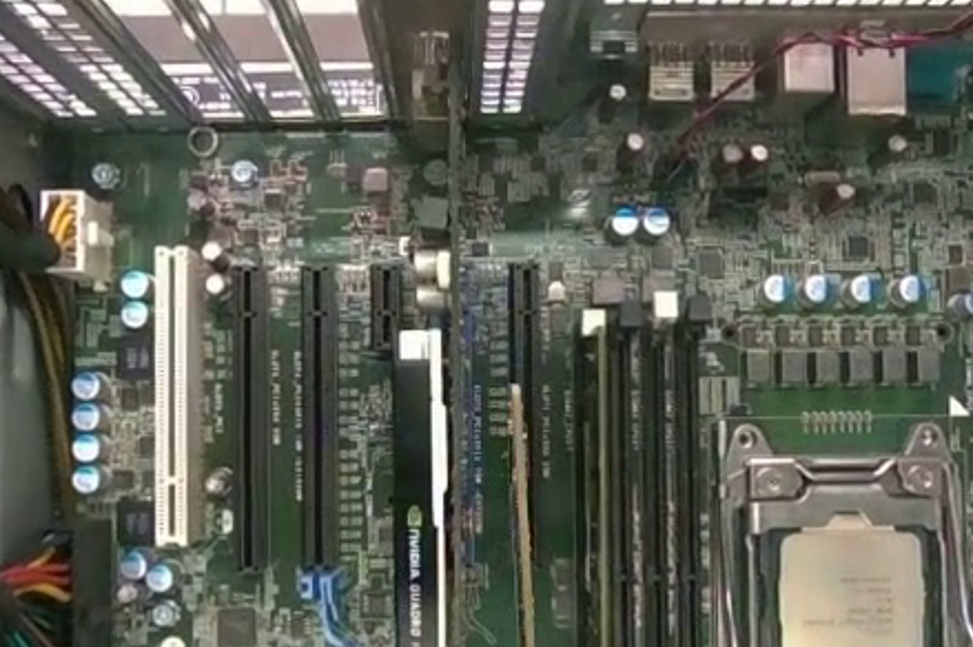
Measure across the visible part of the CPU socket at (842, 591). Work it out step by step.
Actual span ≈ 7.7 cm
Edge pixels: (715, 595), (968, 589)
Apparent span = √((968 - 715)² + (595 - 589)²) = 253 px
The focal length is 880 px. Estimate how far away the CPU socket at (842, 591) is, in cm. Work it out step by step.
Distance from the camera = focal length × actual span / apparent span = 880 × 7.7 / 253 = 26.8 cm
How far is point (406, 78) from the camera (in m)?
0.227
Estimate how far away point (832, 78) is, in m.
0.246
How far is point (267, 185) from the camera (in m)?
0.266
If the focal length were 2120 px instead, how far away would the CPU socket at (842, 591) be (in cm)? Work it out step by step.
Distance from the camera = focal length × actual span / apparent span = 2120 × 7.7 / 253 = 64.5 cm
